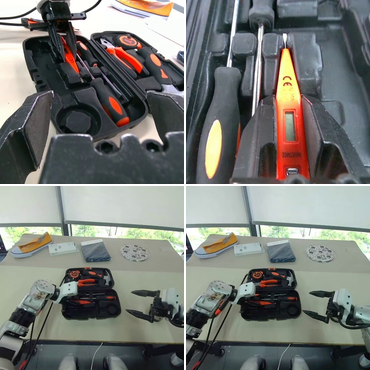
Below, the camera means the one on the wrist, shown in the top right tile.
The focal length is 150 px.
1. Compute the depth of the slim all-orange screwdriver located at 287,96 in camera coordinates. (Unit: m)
0.092
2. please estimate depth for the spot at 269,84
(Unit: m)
0.103
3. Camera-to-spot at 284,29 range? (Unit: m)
0.134
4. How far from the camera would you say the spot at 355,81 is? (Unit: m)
0.117
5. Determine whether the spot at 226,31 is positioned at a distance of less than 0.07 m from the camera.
No
